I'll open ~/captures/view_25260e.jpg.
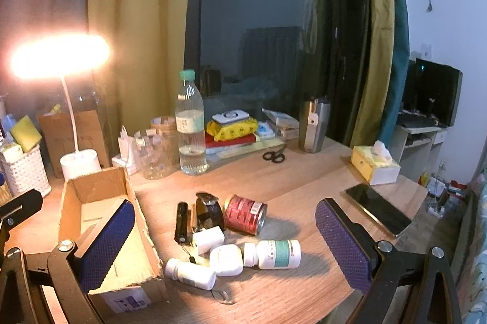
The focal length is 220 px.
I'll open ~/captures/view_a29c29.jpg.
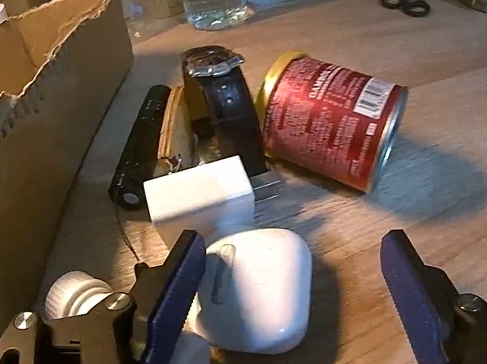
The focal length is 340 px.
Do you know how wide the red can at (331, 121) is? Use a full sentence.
From the image, the width of the red can at (331, 121) is estimated at 0.063 metres.

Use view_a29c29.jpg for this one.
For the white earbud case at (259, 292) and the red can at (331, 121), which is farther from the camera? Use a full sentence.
Depth comparison of the white earbud case at (259, 292) and the red can at (331, 121): the farther is the red can.

